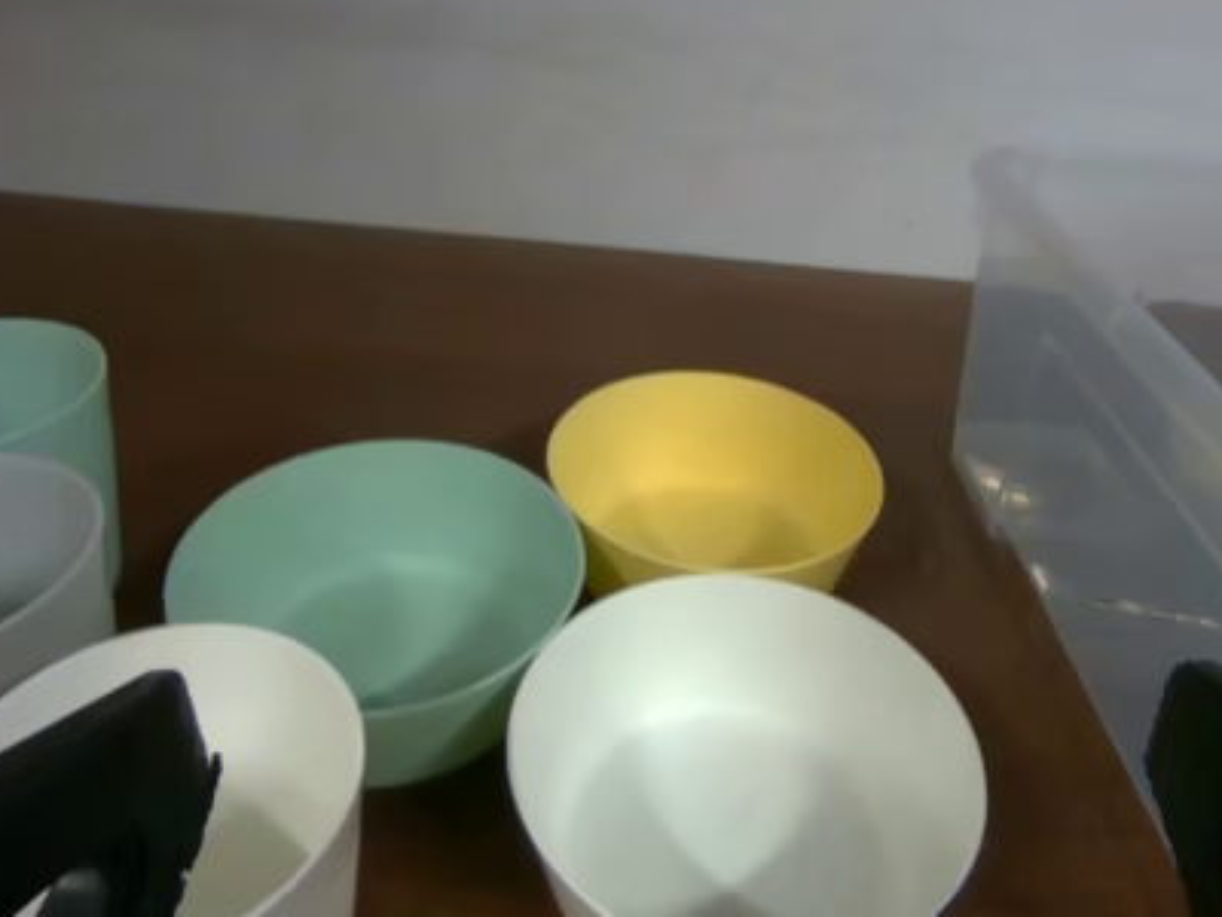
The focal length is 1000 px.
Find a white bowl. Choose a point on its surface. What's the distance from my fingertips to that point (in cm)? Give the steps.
Where the fingertips would meet: pixel (681, 720), depth: about 9.5 cm
White bowl: pixel (750, 765), depth: about 28.8 cm
Ahead = object depth - fingertip depth = 28.8 - 9.5 = 19.3 cm
Right of the fingertips: about 1.8 cm
Down from the fingertips: about 8.2 cm
Distance = sqrt(ahead^2 + right^2 + down^2) = sqrt(19.3^2 + 1.8^2 + 8.2^2) = 21.0 cm
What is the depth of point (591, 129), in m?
0.59
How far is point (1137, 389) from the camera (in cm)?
27.5
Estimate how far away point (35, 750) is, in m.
0.07
